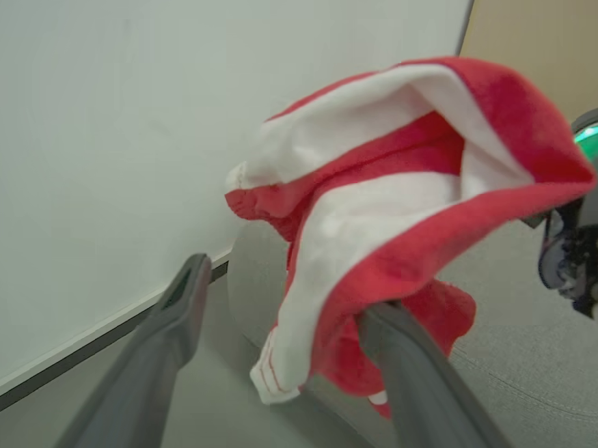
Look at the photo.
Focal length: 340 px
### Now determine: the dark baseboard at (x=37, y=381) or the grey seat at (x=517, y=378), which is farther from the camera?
the dark baseboard

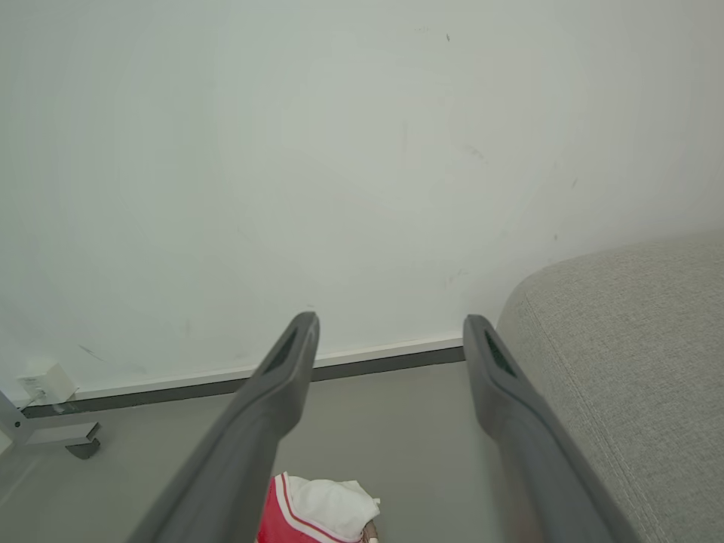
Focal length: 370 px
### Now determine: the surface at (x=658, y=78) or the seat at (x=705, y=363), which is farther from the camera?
the surface at (x=658, y=78)

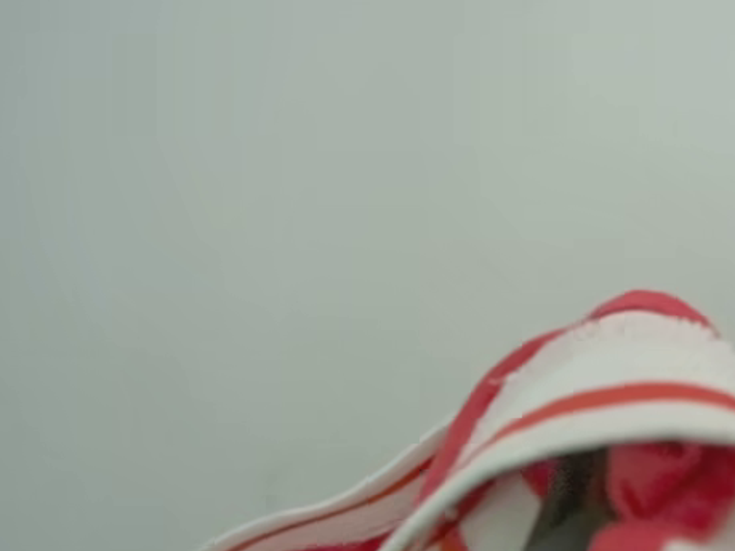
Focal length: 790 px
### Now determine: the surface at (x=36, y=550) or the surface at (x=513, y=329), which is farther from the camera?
the surface at (x=36, y=550)

